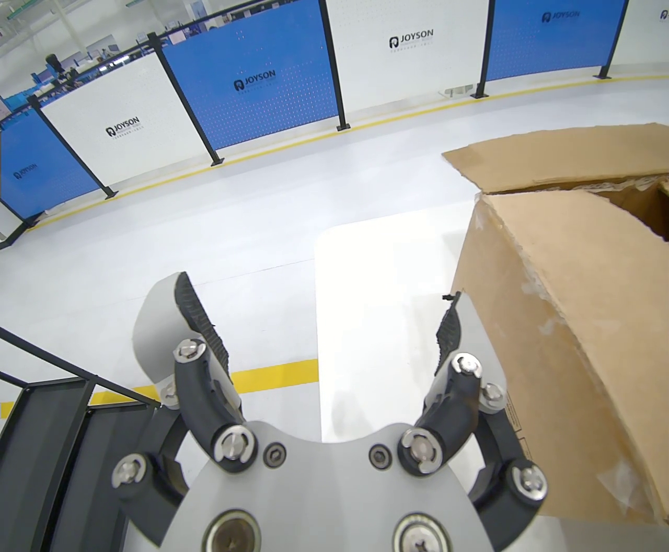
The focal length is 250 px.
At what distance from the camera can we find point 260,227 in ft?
5.681

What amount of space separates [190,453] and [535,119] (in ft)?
10.529

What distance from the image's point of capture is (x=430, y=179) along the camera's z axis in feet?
5.528

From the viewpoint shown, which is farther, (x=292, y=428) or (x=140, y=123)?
(x=140, y=123)

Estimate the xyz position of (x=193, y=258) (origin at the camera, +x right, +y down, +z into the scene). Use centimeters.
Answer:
(-89.0, -16.2, 167.3)

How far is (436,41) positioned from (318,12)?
109.7 centimetres

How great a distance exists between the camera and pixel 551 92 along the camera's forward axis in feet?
7.308

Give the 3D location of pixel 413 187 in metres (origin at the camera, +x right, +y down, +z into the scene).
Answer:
(0.593, -0.630, 1.656)

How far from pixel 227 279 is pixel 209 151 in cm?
189.8

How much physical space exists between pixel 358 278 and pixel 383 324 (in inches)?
3.53

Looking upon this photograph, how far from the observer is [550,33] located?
2.082m

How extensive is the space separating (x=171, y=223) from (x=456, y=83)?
301.3 cm

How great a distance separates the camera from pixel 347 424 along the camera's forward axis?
0.874ft

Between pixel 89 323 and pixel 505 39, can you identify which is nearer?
pixel 89 323

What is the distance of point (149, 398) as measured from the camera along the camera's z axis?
104.2 centimetres

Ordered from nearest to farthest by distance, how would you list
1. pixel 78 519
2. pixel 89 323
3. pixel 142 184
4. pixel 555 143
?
pixel 555 143 < pixel 78 519 < pixel 89 323 < pixel 142 184

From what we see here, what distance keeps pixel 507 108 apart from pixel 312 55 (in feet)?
6.030

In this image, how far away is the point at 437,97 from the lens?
2507 millimetres

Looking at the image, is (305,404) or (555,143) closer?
(555,143)

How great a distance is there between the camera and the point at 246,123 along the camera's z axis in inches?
97.72

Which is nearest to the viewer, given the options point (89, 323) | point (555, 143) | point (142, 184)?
point (555, 143)

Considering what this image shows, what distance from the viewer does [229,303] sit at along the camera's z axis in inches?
53.22

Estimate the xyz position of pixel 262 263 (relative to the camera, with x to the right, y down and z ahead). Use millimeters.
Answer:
(-372, -111, 1489)
